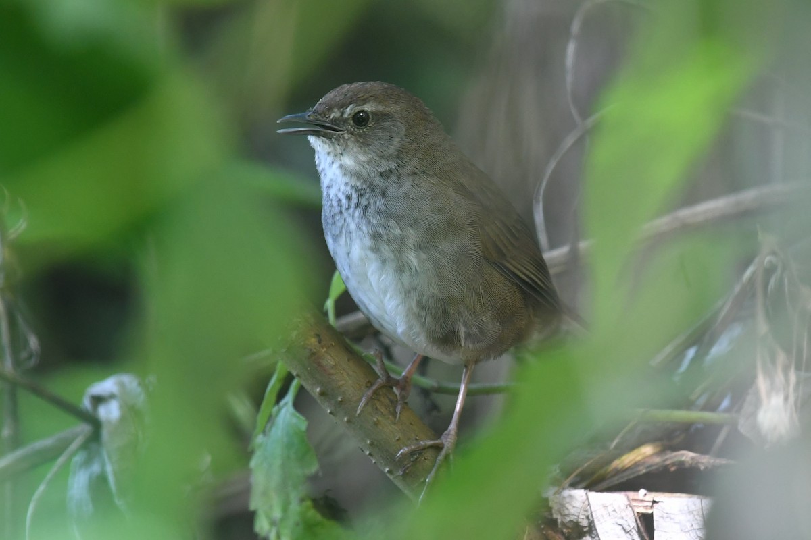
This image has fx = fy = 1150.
Input: Width of the bird at x=424, y=237 greater than 20 mm?
A) No
B) Yes
Output: B) Yes
Input: Give me the width of the piece of wood at x=347, y=393, please.
Output: 14 mm
